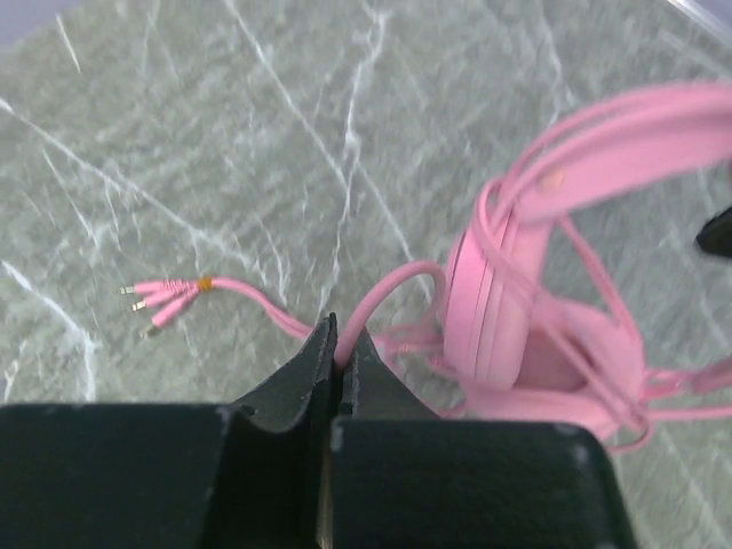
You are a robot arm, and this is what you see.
What distance separates point <662, 370> from the camera (mm)? 358 mm.
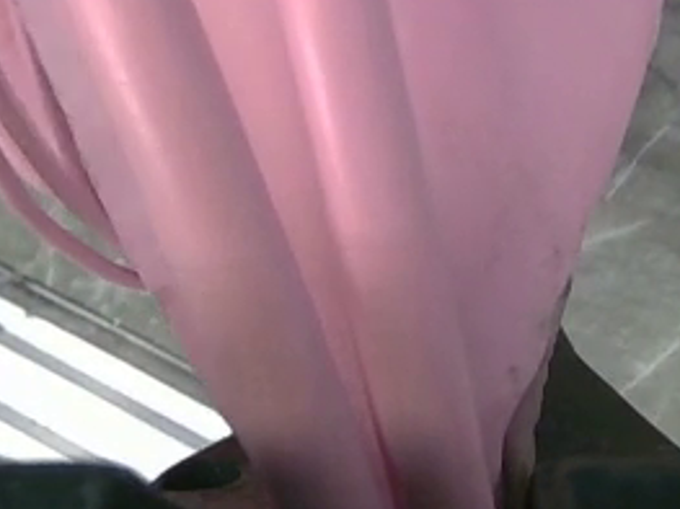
What distance separates point <277, 308> from the camera (mm)? 64 mm.
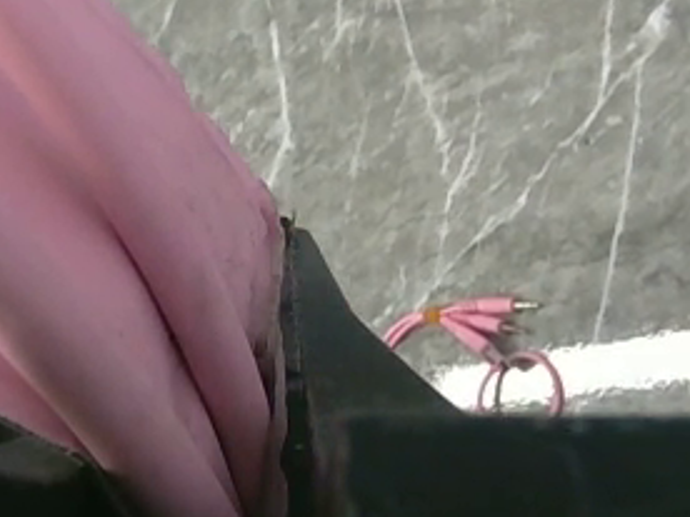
What distance separates point <351, 400> from the camera (mm)? 85 mm.
